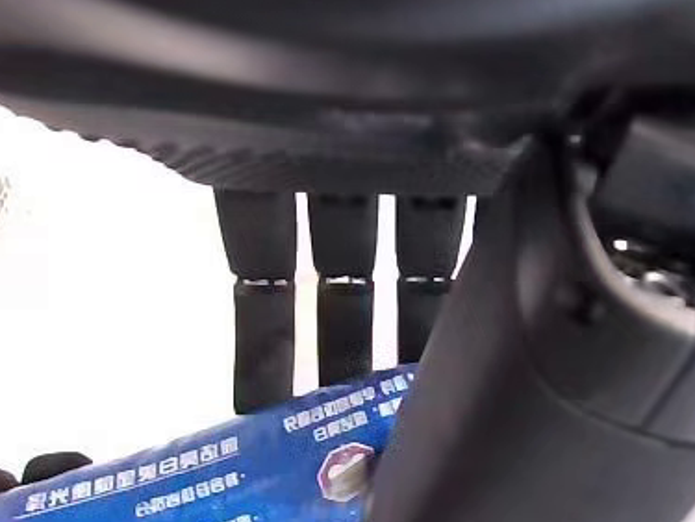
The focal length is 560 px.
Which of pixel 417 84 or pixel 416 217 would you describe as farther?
pixel 416 217

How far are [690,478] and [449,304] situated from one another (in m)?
0.031

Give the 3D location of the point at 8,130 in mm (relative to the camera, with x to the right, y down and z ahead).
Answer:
(-253, -95, 467)

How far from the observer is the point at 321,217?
14.1 centimetres

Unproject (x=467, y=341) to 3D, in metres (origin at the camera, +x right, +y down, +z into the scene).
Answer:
(0.013, 0.009, 0.059)

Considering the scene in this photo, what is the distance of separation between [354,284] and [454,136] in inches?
3.78

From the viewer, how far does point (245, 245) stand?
0.143 m

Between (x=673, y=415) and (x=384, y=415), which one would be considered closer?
(x=673, y=415)

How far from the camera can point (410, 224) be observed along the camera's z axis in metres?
0.140

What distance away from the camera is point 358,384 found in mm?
124

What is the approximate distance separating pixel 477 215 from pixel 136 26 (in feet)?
0.123

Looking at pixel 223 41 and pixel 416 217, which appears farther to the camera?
pixel 416 217

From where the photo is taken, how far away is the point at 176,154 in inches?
2.88

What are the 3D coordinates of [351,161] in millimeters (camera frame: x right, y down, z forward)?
(1, -14, 85)

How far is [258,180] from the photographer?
3.70 inches

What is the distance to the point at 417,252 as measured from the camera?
0.143 metres

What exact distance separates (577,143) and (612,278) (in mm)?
14

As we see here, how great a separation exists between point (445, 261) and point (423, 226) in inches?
0.43

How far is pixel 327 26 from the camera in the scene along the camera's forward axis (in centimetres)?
4.9

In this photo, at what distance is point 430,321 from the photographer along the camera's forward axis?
146 millimetres
